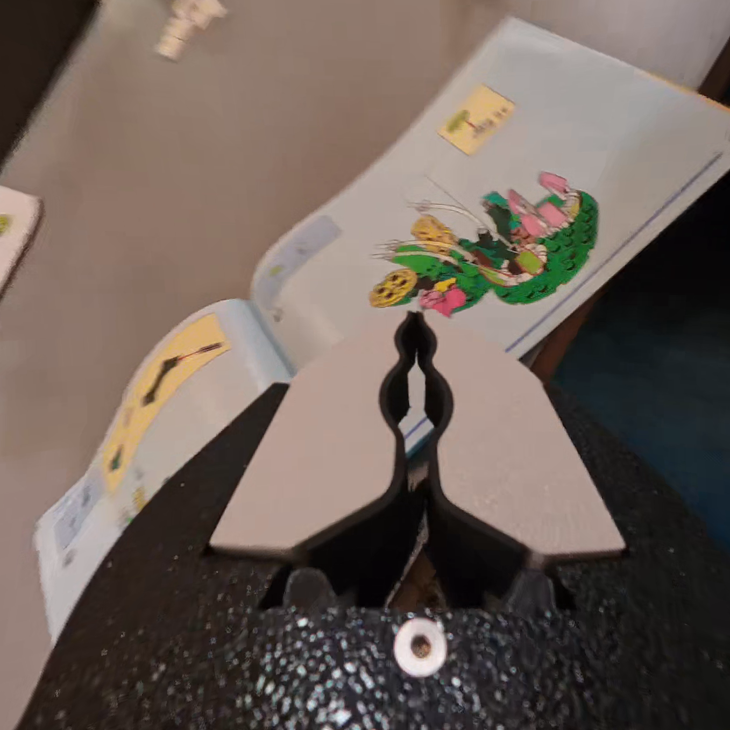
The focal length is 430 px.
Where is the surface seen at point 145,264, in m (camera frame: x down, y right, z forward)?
(-0.068, -0.143, 0.306)

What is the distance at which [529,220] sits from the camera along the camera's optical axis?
16.7 cm

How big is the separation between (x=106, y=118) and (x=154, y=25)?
9.4 cm

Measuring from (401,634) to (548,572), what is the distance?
0.076ft

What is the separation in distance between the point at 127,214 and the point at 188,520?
0.328 metres

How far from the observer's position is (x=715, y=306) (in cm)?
21.6

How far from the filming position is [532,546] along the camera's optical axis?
0.063 m

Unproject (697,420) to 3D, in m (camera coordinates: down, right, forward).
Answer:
(0.030, 0.185, 0.220)

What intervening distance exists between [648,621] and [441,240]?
0.527 ft

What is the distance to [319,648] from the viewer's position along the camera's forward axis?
0.170 feet

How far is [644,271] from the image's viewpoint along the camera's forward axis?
0.779ft

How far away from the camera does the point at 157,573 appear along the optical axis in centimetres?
6.6

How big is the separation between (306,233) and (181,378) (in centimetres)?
9.3

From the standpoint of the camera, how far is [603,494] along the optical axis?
0.068 metres

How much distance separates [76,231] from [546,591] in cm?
42.1

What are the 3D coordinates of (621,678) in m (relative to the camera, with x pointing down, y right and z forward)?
(0.034, 0.028, 0.045)

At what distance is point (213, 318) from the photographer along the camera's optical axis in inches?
8.82

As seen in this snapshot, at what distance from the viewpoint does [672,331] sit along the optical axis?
0.742 ft
